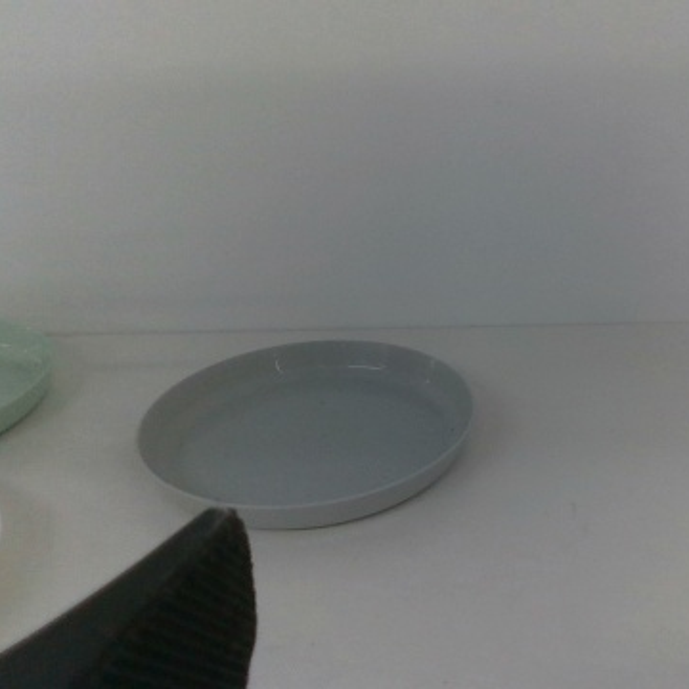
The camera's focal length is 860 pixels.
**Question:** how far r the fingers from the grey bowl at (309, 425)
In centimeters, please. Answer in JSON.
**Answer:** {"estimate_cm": 41.2}

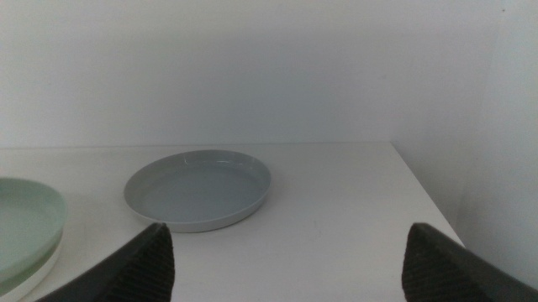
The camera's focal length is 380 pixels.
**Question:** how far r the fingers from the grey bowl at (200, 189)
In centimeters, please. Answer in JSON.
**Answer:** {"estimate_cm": 40.4}

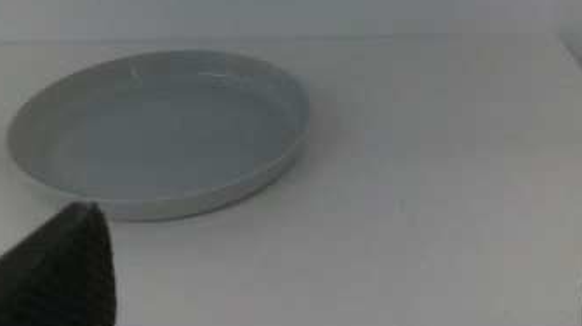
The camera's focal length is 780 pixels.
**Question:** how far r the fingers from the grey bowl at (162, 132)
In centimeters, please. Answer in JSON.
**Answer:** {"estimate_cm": 40.5}

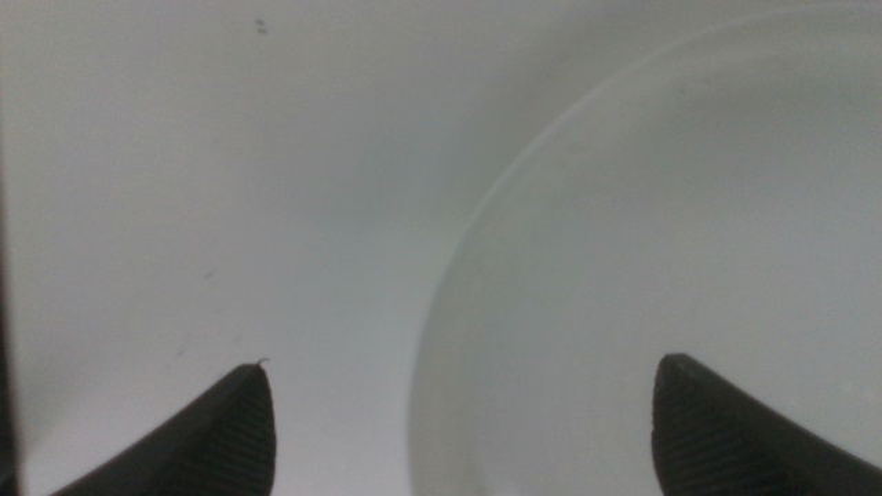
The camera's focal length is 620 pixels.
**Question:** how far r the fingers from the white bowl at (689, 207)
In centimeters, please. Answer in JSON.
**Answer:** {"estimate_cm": 7.7}

